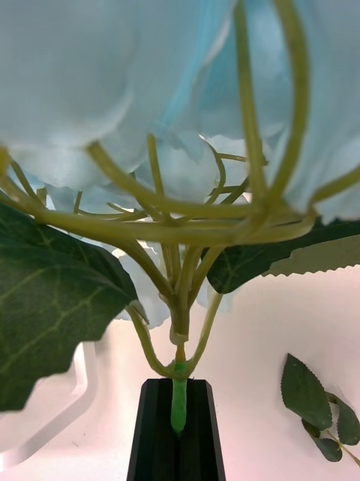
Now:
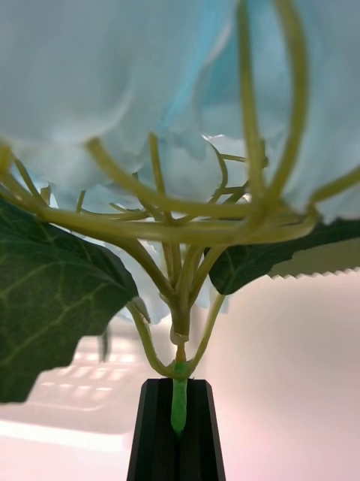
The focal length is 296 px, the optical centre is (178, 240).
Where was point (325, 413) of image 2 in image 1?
[225, 404]
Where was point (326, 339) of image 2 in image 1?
[222, 332]
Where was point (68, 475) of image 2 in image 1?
out of view
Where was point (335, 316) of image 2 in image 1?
[228, 309]
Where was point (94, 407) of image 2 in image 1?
out of view
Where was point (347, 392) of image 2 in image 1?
[243, 381]
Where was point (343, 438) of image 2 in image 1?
[242, 425]
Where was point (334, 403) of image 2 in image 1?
[233, 392]
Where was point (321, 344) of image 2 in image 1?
[218, 337]
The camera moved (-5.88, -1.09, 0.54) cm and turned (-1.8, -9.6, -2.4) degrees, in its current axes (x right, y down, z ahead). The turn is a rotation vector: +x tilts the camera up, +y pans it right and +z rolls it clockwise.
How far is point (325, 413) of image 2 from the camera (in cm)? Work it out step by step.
Match in image 1: (225, 404)
Lens distortion: small
With the camera's turn undone = (225, 404) rotated by (1.8, 9.6, 2.4) degrees = (269, 401)
Parallax in x = 269 - 325 = -56 px
Pixels from centre = 269 - 178 = 91 px
Depth = (focal length * move right - pixels from centre * move ahead) / parallax = (296 * (-5.88) - 91 * 0.54) / (-56) = (-1740.48 - 49.14) / (-56) = -1789.62 / (-56) = 32.0 cm
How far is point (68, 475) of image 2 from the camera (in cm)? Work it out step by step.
Match in image 1: out of view, so can't triangulate
Estimated depth ≈ 41.4 cm
